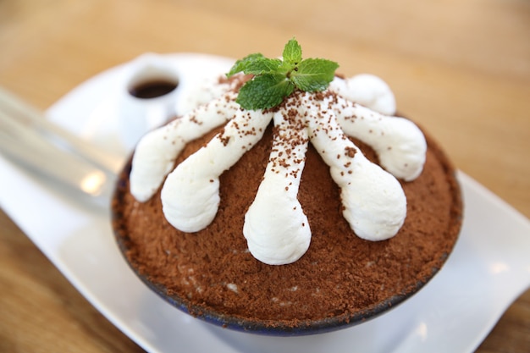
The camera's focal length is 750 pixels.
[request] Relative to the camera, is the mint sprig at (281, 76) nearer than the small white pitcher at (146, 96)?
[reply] Yes
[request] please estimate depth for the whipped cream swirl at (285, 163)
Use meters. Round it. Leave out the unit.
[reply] 0.30
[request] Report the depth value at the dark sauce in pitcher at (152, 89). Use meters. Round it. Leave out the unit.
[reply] 0.45
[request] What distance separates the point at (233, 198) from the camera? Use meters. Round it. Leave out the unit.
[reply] 0.31
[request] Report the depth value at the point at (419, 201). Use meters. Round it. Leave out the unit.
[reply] 0.33
